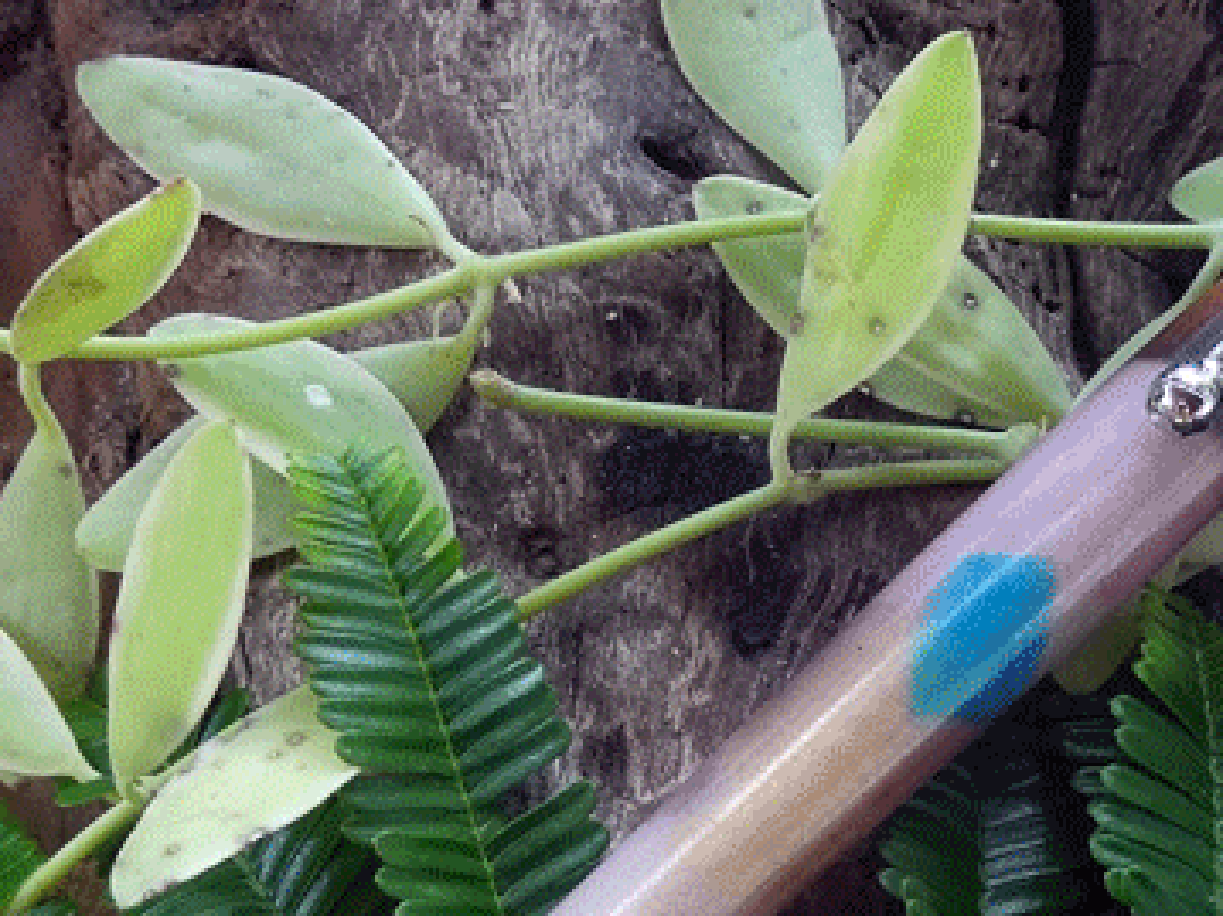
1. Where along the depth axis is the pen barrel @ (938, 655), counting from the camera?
~0.214 m
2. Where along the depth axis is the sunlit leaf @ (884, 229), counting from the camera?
~0.212 m
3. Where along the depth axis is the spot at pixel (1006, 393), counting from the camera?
~0.229 m
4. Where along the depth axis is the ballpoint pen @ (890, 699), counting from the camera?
~0.214 m
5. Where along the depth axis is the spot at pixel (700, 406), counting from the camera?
~0.238 m
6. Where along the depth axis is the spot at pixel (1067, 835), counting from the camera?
~0.224 m
